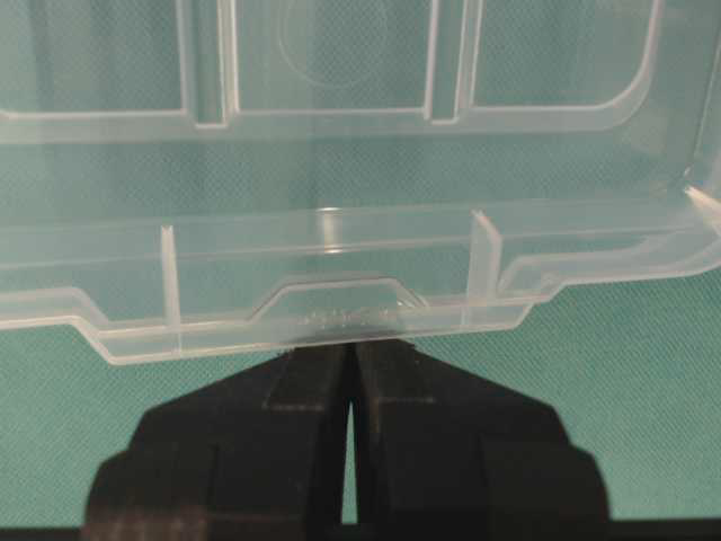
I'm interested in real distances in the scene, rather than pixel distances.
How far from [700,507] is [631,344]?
2.58 inches

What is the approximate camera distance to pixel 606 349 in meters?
0.210

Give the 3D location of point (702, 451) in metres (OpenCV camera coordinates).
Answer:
(0.107, 0.053, 0.225)

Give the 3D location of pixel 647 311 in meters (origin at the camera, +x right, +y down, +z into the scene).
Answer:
(0.082, 0.009, 0.207)

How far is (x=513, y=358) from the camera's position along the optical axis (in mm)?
208

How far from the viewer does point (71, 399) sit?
198 mm

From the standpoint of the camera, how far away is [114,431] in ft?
0.663

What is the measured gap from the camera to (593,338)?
208 mm

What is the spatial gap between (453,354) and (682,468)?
0.085 m

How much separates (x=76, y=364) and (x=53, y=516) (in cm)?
4.8

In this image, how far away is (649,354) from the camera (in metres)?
0.212

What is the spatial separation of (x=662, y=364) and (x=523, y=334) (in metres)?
0.044

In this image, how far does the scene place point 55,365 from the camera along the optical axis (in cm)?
19.5

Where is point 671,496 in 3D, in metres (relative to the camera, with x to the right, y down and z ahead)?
(0.099, 0.068, 0.230)

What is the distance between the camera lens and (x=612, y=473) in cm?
22.4

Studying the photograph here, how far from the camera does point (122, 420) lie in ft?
0.660
